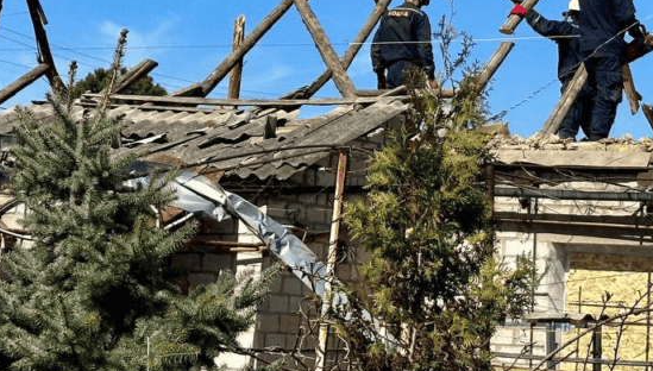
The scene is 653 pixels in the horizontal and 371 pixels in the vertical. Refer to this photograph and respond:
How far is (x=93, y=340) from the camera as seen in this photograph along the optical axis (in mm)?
6703

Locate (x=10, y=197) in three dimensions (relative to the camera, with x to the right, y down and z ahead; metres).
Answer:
(-2.77, 0.10, 11.66)

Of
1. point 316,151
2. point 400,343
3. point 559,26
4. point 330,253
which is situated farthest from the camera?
point 559,26

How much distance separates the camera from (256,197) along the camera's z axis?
10.3 metres

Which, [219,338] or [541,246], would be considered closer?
[219,338]

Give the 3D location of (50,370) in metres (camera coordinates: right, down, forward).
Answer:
(-1.39, 0.93, 6.75)

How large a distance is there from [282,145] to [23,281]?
328 centimetres

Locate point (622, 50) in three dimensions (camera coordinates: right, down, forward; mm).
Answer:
(2677, -1218, 11696)

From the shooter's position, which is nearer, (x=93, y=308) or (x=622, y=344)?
(x=93, y=308)

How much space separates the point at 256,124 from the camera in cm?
1128

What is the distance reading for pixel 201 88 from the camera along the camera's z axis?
13.3 m

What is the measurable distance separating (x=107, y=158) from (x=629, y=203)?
183 inches

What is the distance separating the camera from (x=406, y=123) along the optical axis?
685 cm

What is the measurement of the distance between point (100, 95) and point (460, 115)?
4723 mm

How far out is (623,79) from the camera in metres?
12.2

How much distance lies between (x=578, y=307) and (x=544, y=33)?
2806 mm

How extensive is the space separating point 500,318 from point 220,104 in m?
6.47

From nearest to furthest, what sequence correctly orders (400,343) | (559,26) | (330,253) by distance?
(400,343)
(330,253)
(559,26)

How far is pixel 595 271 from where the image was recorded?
417 inches

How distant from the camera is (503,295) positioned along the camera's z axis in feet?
21.4

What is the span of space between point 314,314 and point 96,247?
9.07 ft

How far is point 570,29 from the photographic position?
1199cm

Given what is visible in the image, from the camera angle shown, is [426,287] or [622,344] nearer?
[426,287]
